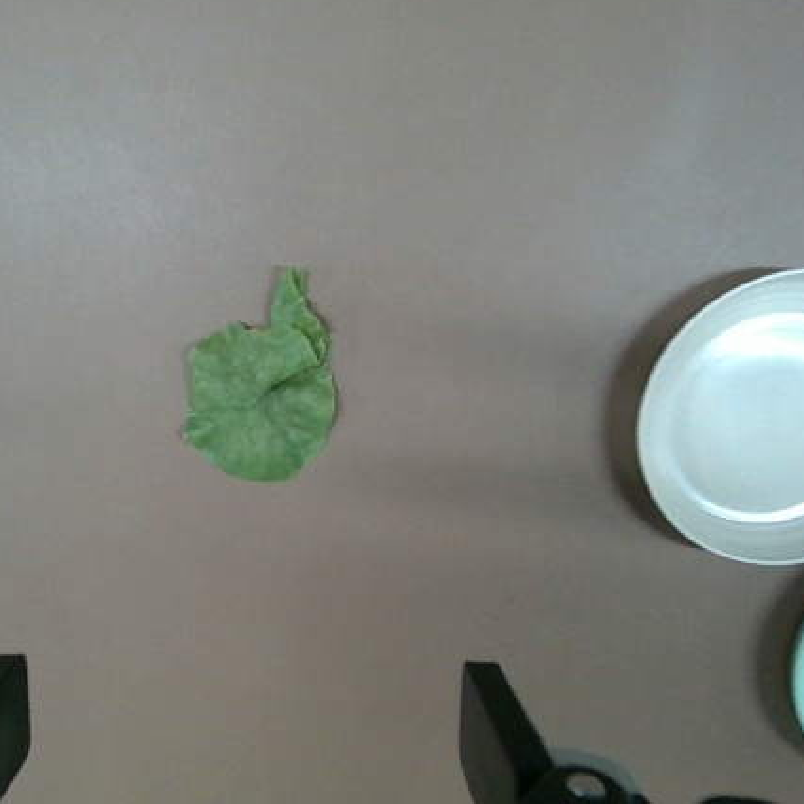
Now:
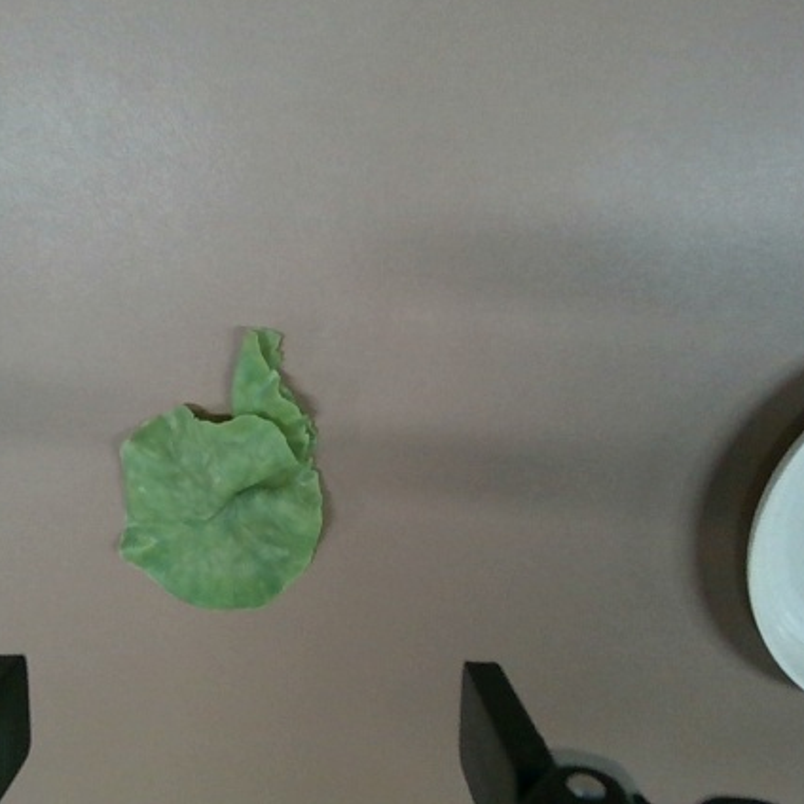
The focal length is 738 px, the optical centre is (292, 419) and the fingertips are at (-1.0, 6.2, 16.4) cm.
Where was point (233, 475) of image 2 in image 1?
[271, 370]
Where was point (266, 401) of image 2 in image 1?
[296, 316]
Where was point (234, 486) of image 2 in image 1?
[272, 379]
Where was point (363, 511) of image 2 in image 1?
[364, 402]
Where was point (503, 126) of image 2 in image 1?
[460, 126]
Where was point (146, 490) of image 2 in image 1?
[207, 384]
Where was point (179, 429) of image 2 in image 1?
[231, 340]
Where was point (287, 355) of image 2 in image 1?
[310, 287]
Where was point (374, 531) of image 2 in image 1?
[372, 419]
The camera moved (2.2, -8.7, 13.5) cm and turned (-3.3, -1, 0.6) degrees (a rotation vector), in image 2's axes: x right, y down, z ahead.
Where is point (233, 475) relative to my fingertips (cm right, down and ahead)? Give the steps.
In image 1: (271, 370)
Lens distortion: small
Corrected for the turn = (271, 370) rotated by (3.3, 1, -0.6) degrees = (283, 327)
Shift in y = 327 - 475 = -148 px
Pixels from centre = 327 - 419 = -92 px
Depth = (focal length × move down - pixels from centre × move ahead) / shift = (738 × (-8.7) - (-92) × 13.5) / (-148) = (-6420.6 - (-1242)) / (-148) = -5178.6 / (-148) = 35.0 cm
Right of the camera = (x - centre x) × depth / focal length = (233 - 292) × 35.0 / 738 = -2.8 cm
Down from the camera = (y - centre y) × depth / focal length = (475 - 419) × 35.0 / 738 = 2.7 cm
Offset = (right, down, depth) - fingertips = (-2.8, 2.7, 35.0) - (-1.0, 6.2, 16.4) = (-1.8, -3.5, 18.6) cm
Between the fingers? no
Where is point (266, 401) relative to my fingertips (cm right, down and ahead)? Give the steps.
In image 1: (296, 316)
Lens distortion: small
Corrected for the turn = (296, 316) rotated by (3.3, 1, -0.6) degrees = (308, 272)
Shift in y = 272 - 401 = -129 px
Pixels from centre = 272 - 419 = -147 px
Depth = (focal length × move down - pixels from centre × move ahead) / shift = (738 × (-8.7) - (-147) × 13.5) / (-129) = (-6420.6 - (-1984.5)) / (-129) = -4436.1 / (-129) = 34.4 cm
Right of the camera = (x - centre x) × depth / focal length = (266 - 292) × 34.4 / 738 = -1.2 cm
Down from the camera = (y - centre y) × depth / focal length = (401 - 419) × 34.4 / 738 = -0.8 cm
Offset = (right, down, depth) - fingertips = (-1.2, -0.8, 34.4) - (-1.0, 6.2, 16.4) = (-0.2, -7.0, 18.0) cm
Between the fingers? no
